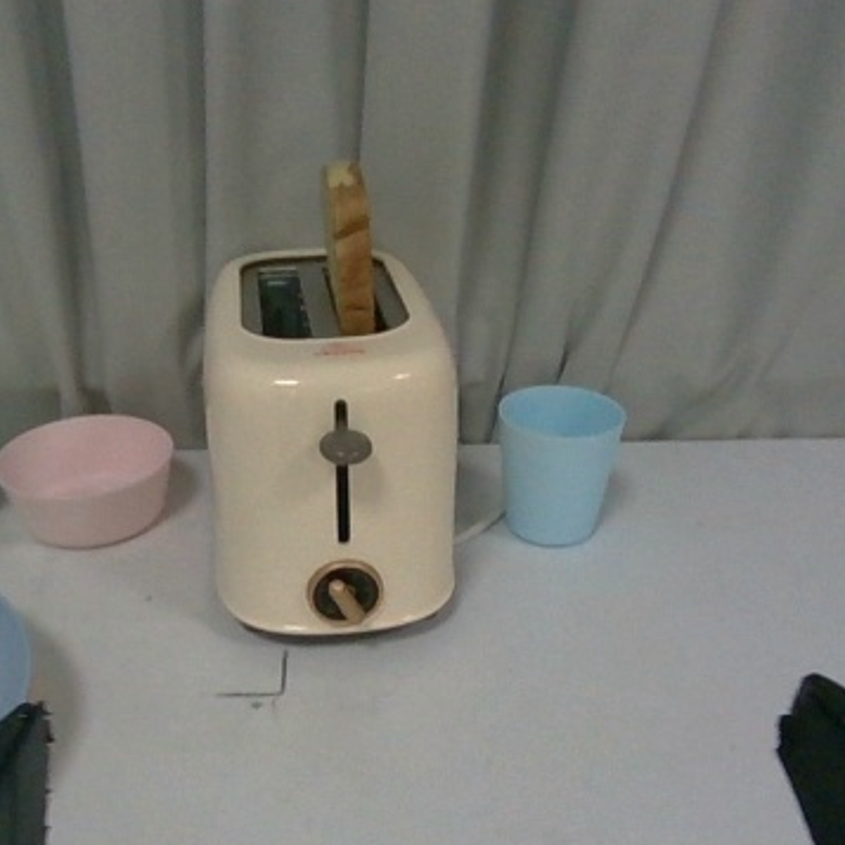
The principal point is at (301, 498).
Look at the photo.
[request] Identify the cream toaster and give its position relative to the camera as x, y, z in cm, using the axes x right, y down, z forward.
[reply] 1.4, -3.6, 44.6
